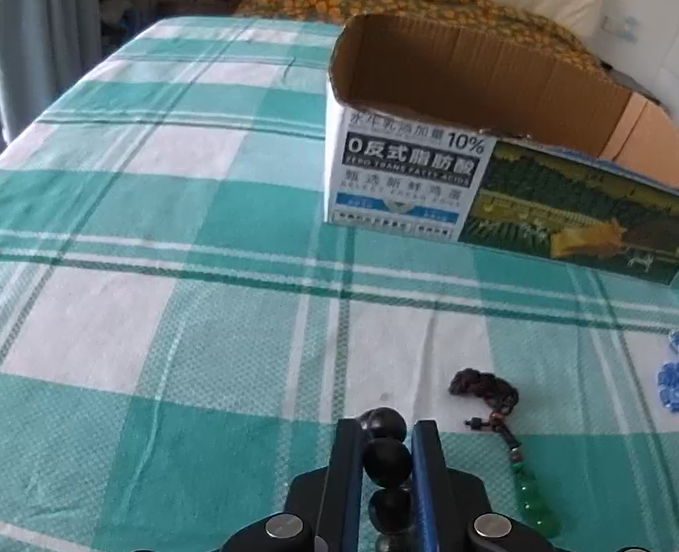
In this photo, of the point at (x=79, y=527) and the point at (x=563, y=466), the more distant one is the point at (x=563, y=466).
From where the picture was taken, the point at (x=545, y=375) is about 23.0 cm away.
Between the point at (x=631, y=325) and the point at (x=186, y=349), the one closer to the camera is the point at (x=186, y=349).
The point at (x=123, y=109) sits 38.6 cm from the camera.
